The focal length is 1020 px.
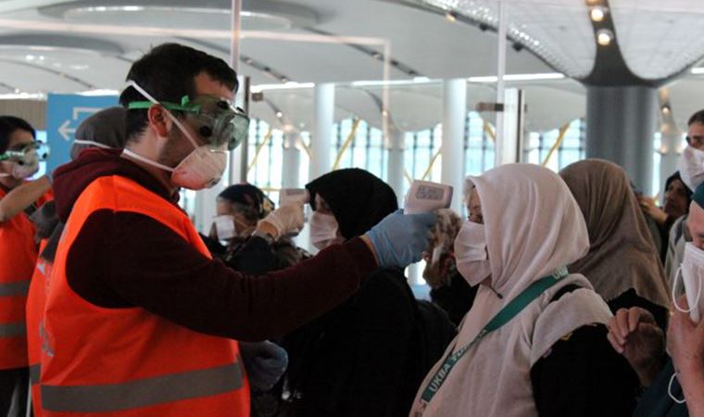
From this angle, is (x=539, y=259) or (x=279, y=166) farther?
(x=279, y=166)

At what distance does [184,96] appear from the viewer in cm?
219

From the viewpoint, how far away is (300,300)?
2027 millimetres

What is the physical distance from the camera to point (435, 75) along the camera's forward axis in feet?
23.1

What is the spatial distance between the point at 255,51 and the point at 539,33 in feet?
6.35

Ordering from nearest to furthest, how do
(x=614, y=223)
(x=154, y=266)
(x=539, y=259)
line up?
(x=154, y=266)
(x=539, y=259)
(x=614, y=223)

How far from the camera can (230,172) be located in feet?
22.0

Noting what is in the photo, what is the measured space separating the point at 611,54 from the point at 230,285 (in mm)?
5674

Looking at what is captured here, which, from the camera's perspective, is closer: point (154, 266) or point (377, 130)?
point (154, 266)

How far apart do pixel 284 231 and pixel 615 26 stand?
168 inches

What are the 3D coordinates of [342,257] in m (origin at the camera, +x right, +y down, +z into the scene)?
(-0.02, 0.10, 2.06)

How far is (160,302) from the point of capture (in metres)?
1.98

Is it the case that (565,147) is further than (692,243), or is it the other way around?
(565,147)

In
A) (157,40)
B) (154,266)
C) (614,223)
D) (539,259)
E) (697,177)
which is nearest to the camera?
(154,266)

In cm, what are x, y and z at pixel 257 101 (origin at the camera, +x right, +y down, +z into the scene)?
(-63, -72, 684)

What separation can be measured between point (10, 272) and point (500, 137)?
3.63 m

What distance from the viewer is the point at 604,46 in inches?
278

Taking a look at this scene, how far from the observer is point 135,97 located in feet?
7.31

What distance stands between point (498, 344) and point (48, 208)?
202 centimetres

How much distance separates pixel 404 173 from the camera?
700cm

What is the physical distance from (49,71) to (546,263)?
5.38 metres

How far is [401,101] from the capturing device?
7.04m

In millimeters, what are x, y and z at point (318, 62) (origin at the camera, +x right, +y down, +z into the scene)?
(-235, -1015, 7090)
